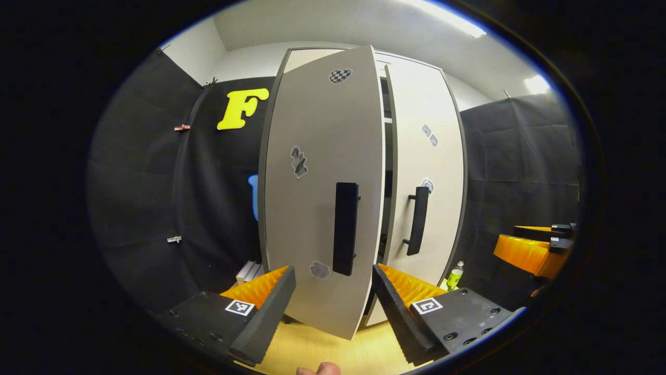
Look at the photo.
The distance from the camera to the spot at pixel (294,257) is 33.0 centimetres.
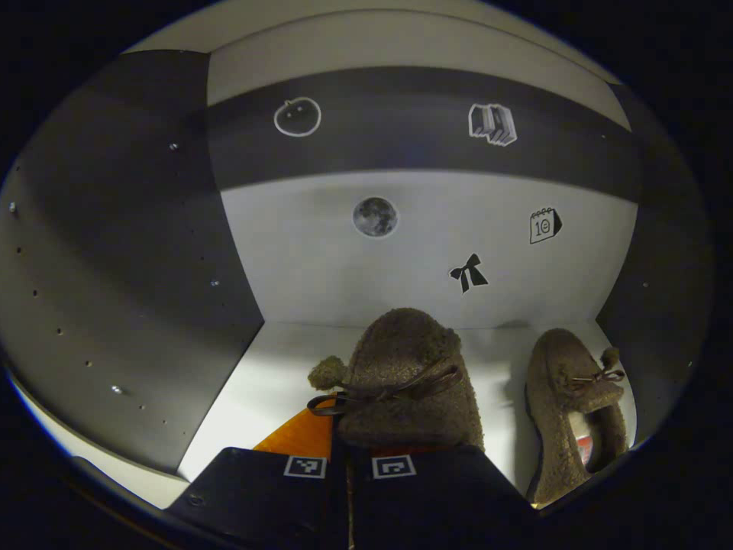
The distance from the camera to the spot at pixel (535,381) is 16.0 centimetres.
